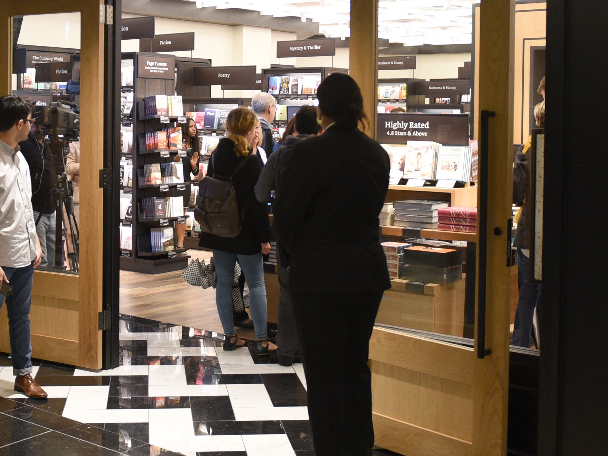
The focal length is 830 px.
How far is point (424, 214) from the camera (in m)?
3.717
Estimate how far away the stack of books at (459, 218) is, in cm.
359.0
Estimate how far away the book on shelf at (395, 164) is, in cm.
381.1
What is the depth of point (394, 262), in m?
3.750
